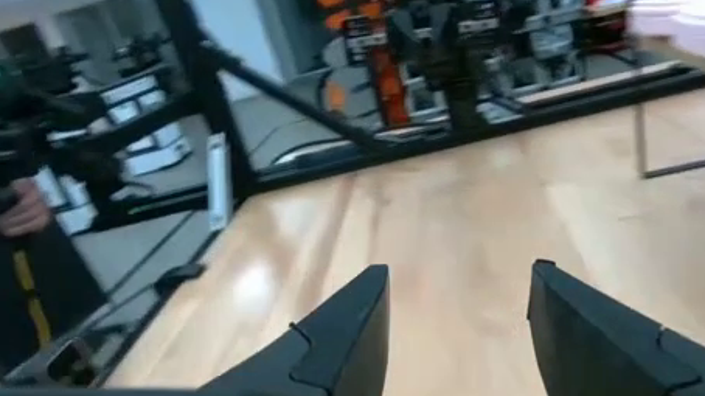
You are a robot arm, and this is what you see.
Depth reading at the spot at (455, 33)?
About 590 millimetres.
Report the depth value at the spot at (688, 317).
About 297 millimetres.
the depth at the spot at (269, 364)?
About 65 millimetres.
